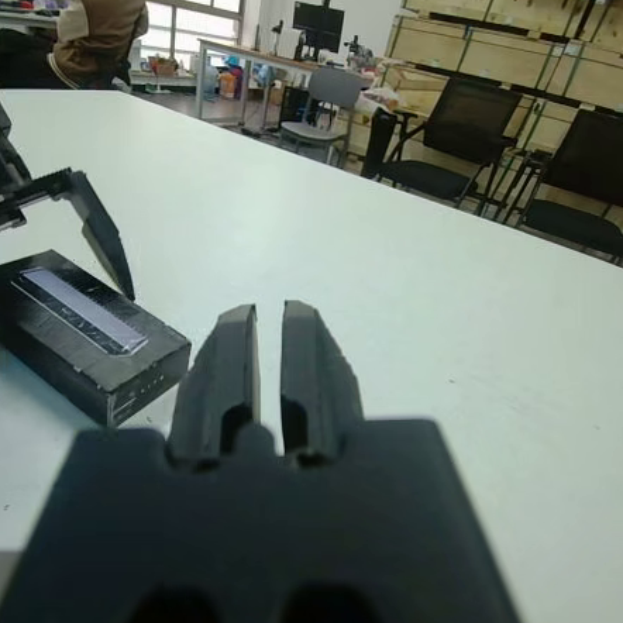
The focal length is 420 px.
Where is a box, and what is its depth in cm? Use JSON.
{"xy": [86, 340], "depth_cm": 20.2}
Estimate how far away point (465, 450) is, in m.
0.222
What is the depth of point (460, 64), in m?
2.578
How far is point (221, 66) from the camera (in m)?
4.704
